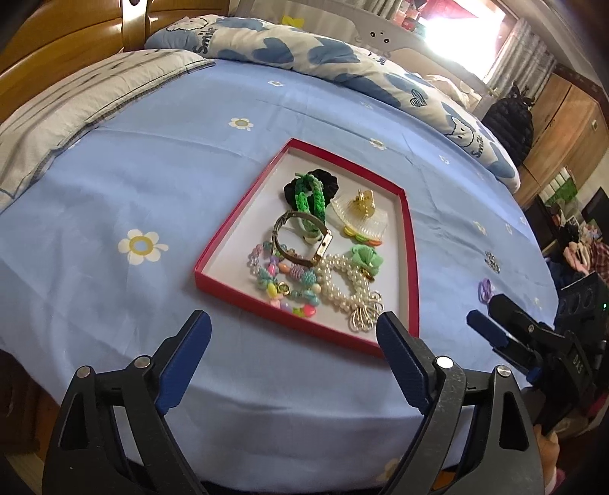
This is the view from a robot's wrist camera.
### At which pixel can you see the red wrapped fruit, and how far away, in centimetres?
I can't see the red wrapped fruit here.

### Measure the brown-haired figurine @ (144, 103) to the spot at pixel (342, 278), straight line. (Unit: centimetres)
This photo doesn't show any brown-haired figurine.

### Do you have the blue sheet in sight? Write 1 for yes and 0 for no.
1

